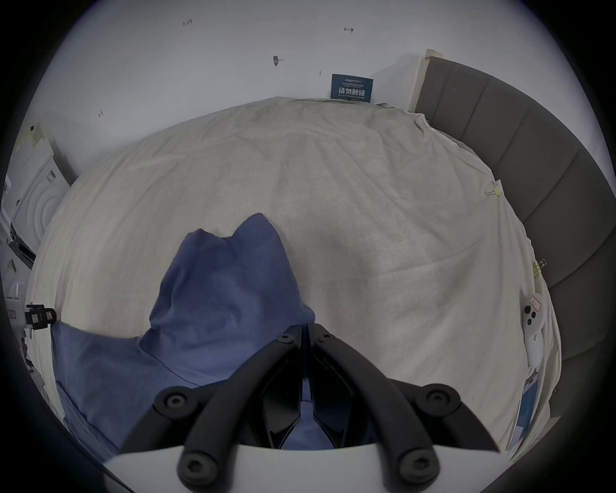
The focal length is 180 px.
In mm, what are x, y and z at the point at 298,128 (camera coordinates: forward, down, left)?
(358, -270, 22)

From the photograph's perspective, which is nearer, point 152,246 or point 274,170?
point 152,246

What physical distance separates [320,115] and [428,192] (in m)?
0.364

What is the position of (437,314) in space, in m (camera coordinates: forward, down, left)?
(0.158, 0.074, -0.140)

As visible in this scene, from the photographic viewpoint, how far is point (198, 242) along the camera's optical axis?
0.180 metres

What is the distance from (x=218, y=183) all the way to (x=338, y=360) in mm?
293

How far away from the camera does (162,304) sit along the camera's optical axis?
0.499 feet

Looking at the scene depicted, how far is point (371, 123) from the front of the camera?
39.0 centimetres

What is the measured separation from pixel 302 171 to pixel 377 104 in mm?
626

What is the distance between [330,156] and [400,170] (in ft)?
0.409

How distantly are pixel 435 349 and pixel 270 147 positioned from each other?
401mm

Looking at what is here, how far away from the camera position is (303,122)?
38.3cm

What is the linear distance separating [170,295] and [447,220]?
0.374m

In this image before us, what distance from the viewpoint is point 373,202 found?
233 millimetres

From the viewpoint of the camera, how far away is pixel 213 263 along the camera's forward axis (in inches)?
6.97

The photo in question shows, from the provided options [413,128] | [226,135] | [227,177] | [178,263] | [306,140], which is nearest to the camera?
[178,263]

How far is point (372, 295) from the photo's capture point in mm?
173

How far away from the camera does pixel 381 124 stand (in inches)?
15.47

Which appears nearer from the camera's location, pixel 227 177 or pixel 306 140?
pixel 227 177

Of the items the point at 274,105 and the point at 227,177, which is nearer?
the point at 227,177

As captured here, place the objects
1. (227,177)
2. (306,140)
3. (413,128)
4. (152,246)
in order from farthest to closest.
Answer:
1. (413,128)
2. (306,140)
3. (227,177)
4. (152,246)

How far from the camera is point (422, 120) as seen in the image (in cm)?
40.7

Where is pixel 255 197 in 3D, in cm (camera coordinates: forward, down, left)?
(24.0, -6.9, 7.3)
